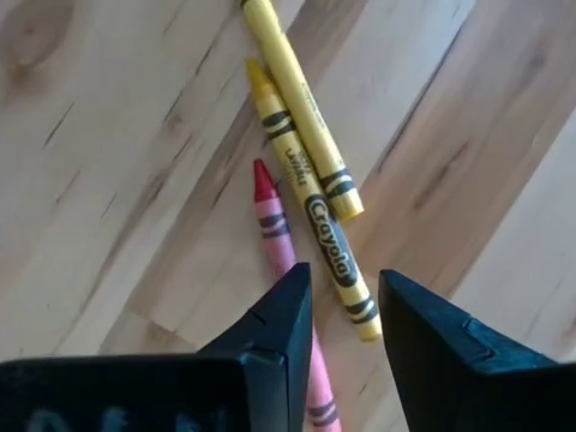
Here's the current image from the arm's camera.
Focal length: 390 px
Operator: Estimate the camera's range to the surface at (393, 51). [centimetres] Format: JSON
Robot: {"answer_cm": 11.7}
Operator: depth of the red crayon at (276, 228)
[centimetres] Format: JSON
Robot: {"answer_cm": 11.9}
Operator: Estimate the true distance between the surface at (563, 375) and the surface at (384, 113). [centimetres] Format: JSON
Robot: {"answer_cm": 9.4}
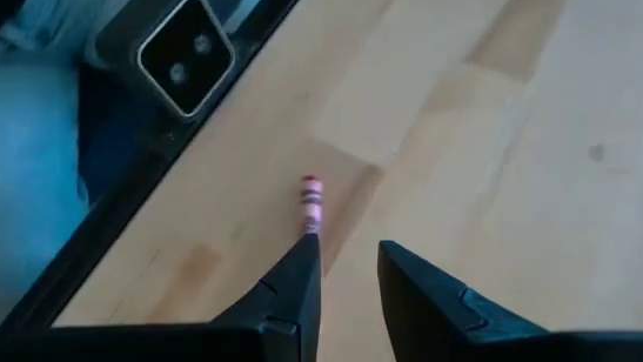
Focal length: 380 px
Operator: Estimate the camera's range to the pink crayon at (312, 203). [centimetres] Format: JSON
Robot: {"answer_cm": 16.8}
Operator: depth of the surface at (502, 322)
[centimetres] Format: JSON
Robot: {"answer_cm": 6.2}
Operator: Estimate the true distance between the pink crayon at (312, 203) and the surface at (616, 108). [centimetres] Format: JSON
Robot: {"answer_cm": 13.9}
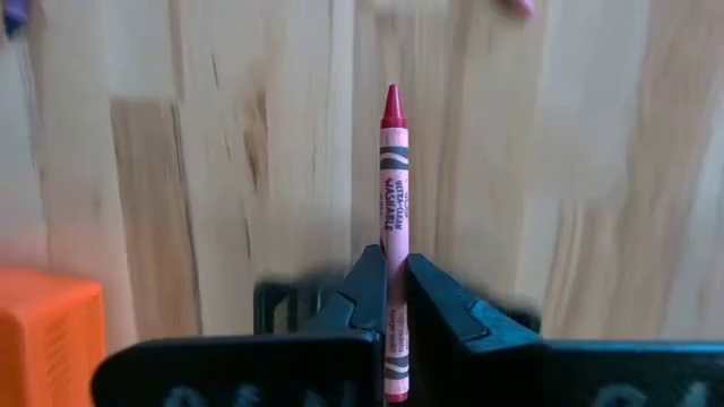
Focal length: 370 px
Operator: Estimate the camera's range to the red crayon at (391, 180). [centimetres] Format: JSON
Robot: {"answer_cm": 10.2}
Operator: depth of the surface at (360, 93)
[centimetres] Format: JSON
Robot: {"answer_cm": 18.2}
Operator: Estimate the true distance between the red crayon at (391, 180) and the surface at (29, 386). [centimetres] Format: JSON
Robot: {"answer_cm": 20.8}
